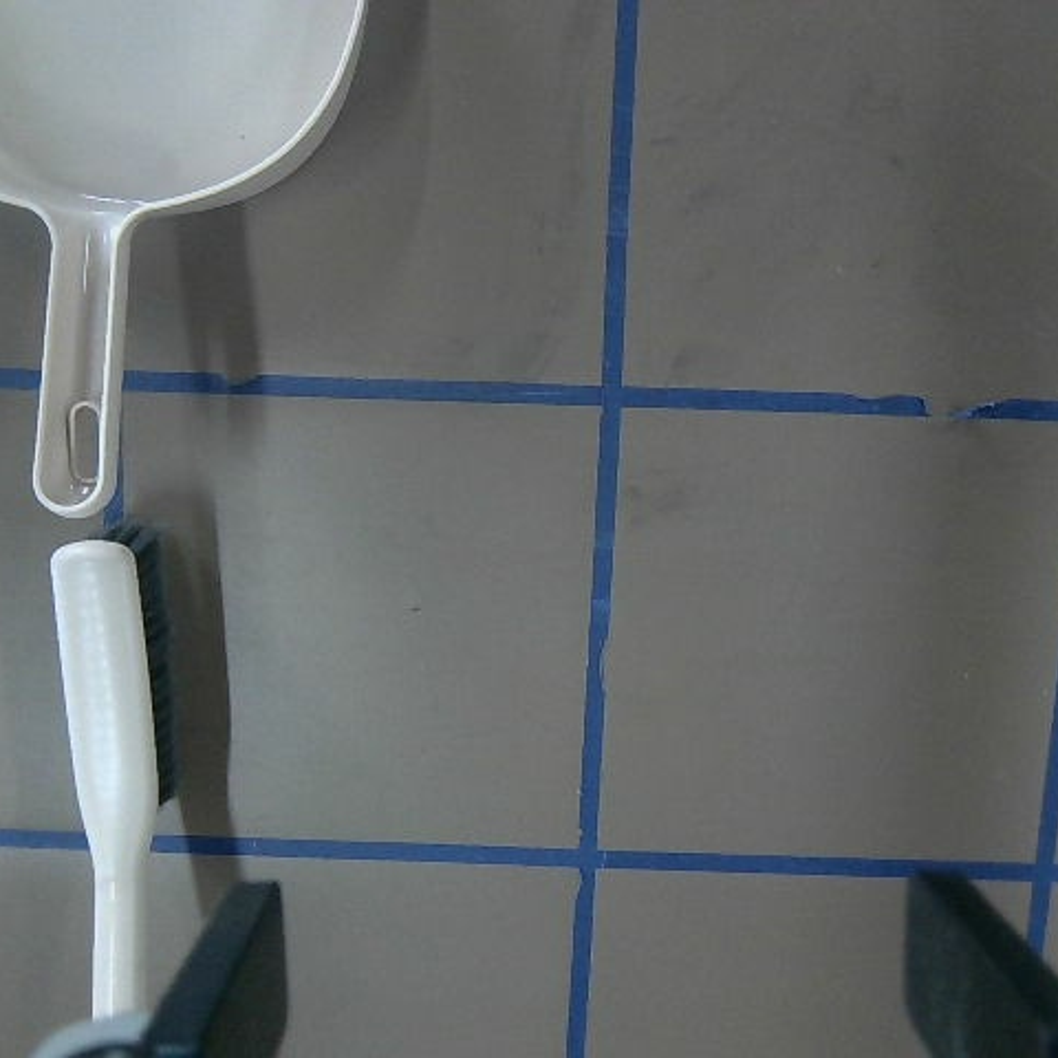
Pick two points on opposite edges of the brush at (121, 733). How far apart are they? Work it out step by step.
Physical span ≈ 19.8 cm
Endpoints: (103, 538), (143, 962)
Apparent span = √((143 − 103)² + (962 − 538)²) = 426 px
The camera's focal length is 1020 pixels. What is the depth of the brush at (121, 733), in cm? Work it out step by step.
Distance = focal length × physical span / apparent span = 1020 × 19.8 / 426 = 47.4 cm
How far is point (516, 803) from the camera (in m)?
0.53
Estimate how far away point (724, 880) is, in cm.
53.0
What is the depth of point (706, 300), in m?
0.49
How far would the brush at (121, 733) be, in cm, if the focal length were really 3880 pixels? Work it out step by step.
Distance = focal length × physical span / apparent span = 3880 × 19.8 / 426 = 180.3 cm
